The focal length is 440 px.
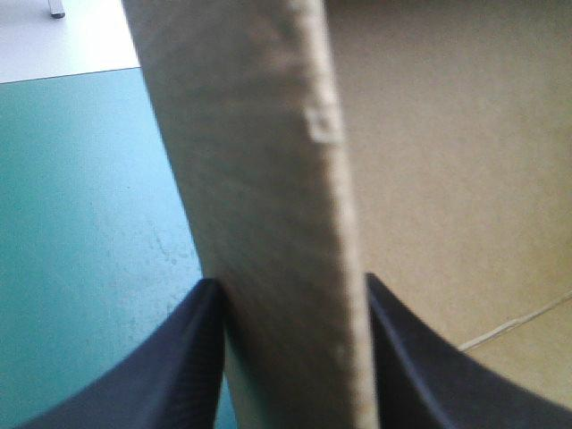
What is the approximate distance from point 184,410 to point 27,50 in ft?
5.86

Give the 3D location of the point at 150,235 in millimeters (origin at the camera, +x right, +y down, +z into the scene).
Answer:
(-137, 45, 462)

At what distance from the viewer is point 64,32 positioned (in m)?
1.63

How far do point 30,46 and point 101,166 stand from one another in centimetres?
134.9

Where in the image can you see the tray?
[447, 179]

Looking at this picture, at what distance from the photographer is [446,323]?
205 millimetres

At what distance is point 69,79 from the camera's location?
56.7 centimetres

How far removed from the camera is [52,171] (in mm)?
487

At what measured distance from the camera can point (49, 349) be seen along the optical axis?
1.270ft

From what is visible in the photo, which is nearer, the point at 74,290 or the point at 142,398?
the point at 142,398

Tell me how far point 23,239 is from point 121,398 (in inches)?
17.25

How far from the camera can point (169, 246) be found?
0.46 metres

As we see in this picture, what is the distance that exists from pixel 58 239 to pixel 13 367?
123 mm

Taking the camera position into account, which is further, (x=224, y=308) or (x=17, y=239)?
(x=17, y=239)

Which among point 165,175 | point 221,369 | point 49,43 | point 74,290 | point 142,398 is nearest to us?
point 142,398

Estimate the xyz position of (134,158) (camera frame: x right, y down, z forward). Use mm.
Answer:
(-171, -39, 514)

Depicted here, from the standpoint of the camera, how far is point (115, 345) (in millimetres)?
397

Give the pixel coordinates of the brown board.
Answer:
(269, 179)

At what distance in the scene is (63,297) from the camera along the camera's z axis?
1.358 ft
